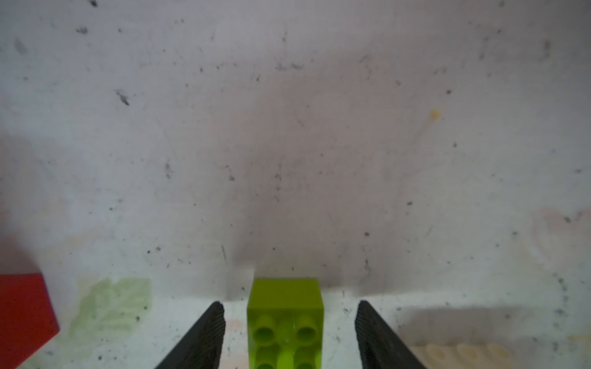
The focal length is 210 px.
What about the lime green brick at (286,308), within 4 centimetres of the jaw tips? Yep.
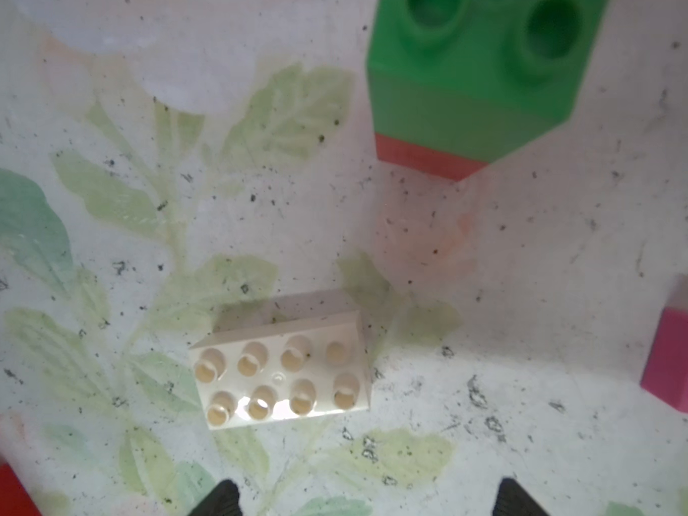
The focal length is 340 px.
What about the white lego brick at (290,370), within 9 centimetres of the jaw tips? Yep.
